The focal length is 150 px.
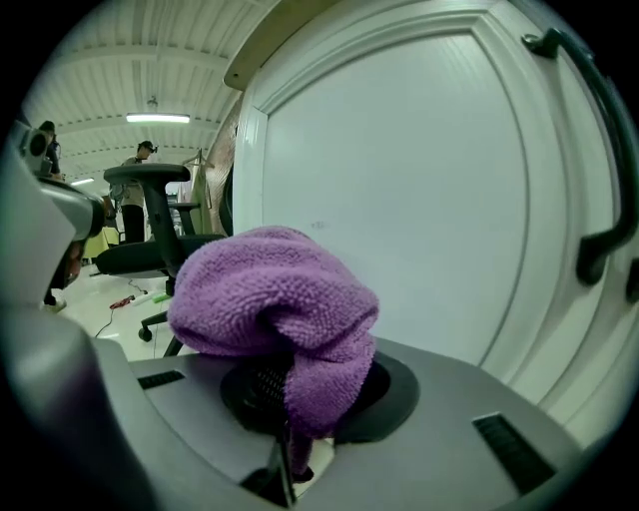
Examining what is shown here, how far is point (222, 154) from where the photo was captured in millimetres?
1843

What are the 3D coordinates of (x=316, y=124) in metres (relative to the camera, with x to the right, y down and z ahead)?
(-0.005, -0.103, 0.095)

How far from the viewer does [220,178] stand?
1.994m

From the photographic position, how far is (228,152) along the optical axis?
165.3cm

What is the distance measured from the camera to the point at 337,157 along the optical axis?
90 millimetres

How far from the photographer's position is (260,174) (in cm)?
14.4

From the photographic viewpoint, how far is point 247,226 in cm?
17.5

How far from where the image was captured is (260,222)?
0.155 meters

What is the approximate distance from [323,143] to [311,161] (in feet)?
0.055

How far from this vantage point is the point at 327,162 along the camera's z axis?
9.5 cm

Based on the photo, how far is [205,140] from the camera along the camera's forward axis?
253.6cm

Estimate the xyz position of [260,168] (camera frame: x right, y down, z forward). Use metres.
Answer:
(-0.067, -0.096, 0.142)

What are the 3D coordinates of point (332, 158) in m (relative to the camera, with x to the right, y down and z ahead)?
(0.007, -0.068, 0.092)

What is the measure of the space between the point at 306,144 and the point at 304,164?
0.67 inches
